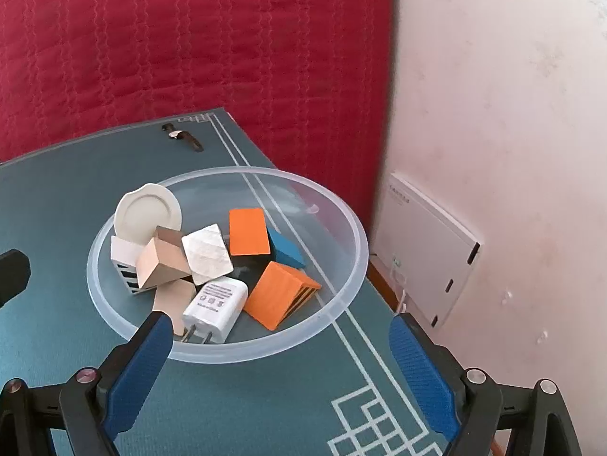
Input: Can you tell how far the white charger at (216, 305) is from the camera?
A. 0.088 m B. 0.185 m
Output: B
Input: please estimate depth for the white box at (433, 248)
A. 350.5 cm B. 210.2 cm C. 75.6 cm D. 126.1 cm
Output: C
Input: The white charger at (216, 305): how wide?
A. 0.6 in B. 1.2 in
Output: B
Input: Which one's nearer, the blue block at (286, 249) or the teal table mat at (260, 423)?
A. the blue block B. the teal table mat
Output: B
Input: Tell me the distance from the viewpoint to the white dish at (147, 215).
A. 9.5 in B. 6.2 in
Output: A
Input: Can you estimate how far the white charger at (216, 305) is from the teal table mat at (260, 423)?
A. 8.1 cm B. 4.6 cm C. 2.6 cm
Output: A
